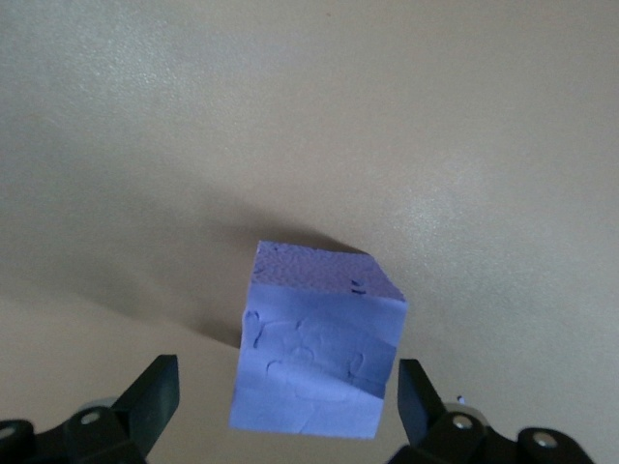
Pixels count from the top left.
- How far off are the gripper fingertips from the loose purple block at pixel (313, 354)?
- 33 millimeters.
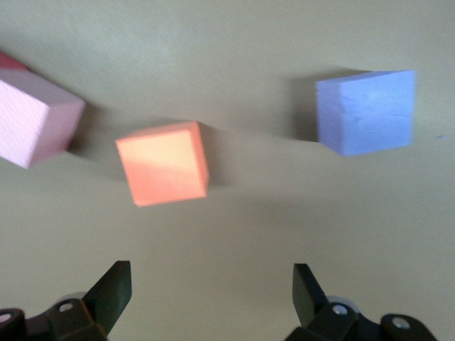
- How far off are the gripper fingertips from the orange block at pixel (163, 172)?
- 106 millimeters.
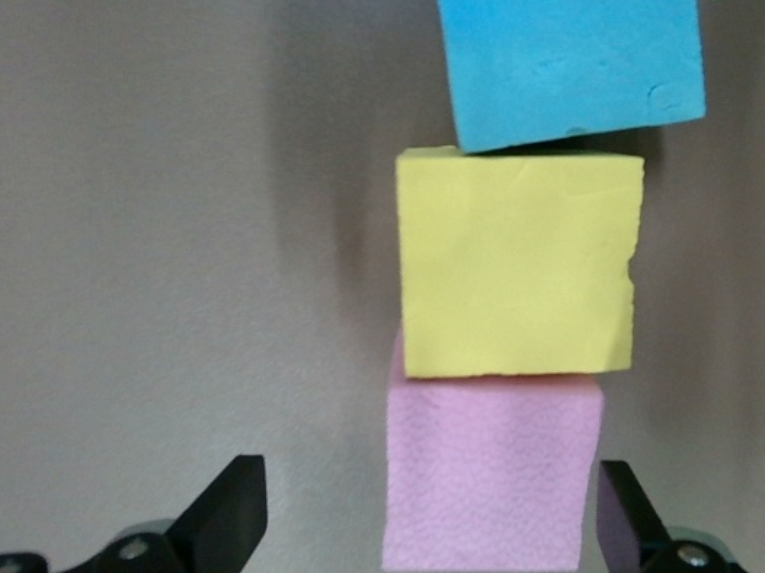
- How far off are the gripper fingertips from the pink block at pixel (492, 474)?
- 18 millimeters.
